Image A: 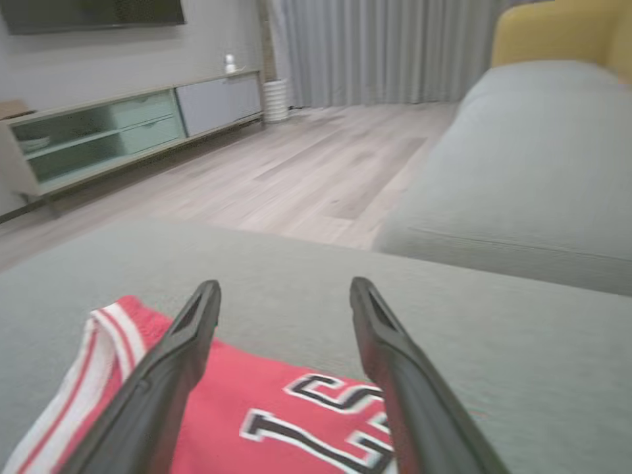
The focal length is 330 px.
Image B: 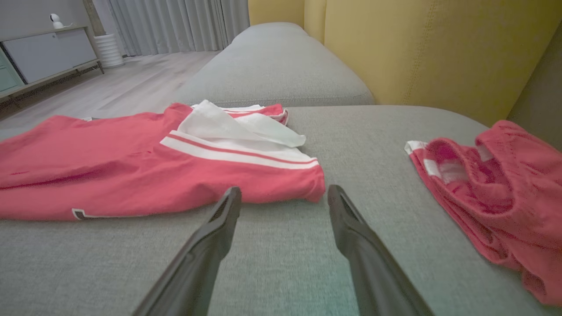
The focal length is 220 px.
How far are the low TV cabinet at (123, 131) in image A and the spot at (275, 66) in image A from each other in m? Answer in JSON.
{"answer_m": 1.84}
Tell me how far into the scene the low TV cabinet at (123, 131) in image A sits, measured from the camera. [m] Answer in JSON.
{"answer_m": 1.80}
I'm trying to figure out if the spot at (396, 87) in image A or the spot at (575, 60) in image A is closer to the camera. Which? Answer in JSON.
{"answer": "spot at (575, 60) in image A"}
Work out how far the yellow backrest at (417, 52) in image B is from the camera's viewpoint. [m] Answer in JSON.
{"answer_m": 0.45}
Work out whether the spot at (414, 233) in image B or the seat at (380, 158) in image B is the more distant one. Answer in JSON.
{"answer": "seat at (380, 158) in image B"}
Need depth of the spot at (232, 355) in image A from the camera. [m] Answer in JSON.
{"answer_m": 0.21}
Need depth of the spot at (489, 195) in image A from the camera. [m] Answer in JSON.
{"answer_m": 0.48}
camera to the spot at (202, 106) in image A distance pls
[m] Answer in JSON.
{"answer_m": 2.26}
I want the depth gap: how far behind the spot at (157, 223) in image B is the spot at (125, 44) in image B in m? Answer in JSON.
{"answer_m": 2.88}
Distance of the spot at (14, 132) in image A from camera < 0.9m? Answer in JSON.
{"answer": false}
